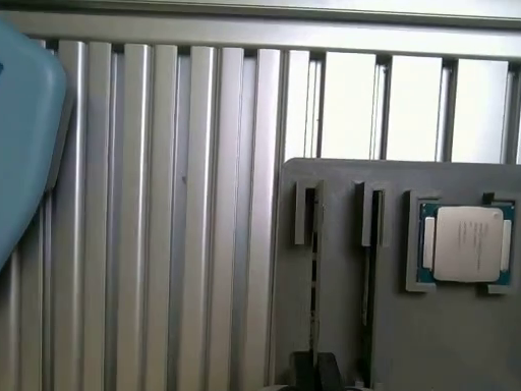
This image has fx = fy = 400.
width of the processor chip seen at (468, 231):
3.8 cm
